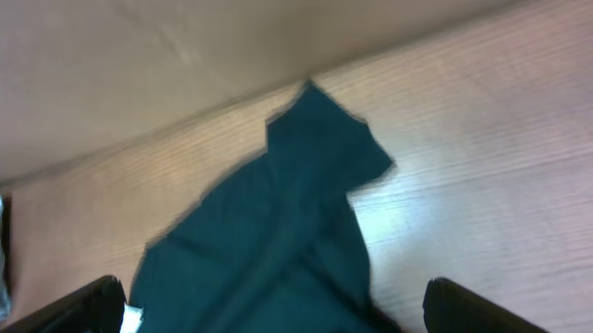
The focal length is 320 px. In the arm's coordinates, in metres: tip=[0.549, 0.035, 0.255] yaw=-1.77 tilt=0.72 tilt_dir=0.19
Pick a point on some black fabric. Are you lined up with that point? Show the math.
Black fabric: at (250, 286)
Where the gripper would land if it went straight down: (352, 263)
Offset right in the image ≈ -0.115 m
Offset up in the image ≈ -0.027 m
Image right, in the arm's axes = (cos(yaw), sin(yaw)) = (cos(-1.77), sin(-1.77)) = (-0.198, -0.980)
Image up, in the arm's axes = (-sin(yaw), cos(yaw)) = (0.980, -0.198)
Move = offset right × image right + offset up × image up = -0.115 × (-0.198, -0.980) + (-0.027) × (0.980, -0.198) = (-0.004, 0.118) m
Target = tip + move = (0.549, 0.035) + (-0.004, 0.118) = (0.545, 0.153) m
Length of the move = √((-0.004)² + 0.118²) = 0.118 m
Lined up (within 0.02 m)? 0.118 ≥ 0.02, so no
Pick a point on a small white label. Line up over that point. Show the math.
Small white label: at (132, 317)
Where the gripper would land if it went straight down: (352, 263)
Offset right in the image ≈ -0.281 m
Offset up in the image ≈ -0.075 m
Image right, in the arm's axes = (cos(yaw), sin(yaw)) = (cos(-1.77), sin(-1.77)) = (-0.198, -0.980)
Image up, in the arm's axes = (-sin(yaw), cos(yaw)) = (0.980, -0.198)
Move = offset right × image right + offset up × image up = -0.281 × (-0.198, -0.980) + (-0.075) × (0.980, -0.198) = (-0.018, 0.290) m
Target = tip + move = (0.549, 0.035) + (-0.018, 0.290) = (0.531, 0.325) m
Length of the move = √((-0.018)² + 0.290²) = 0.291 m
Already lined up (within 0.02 m)? 0.291 ≥ 0.02, so no
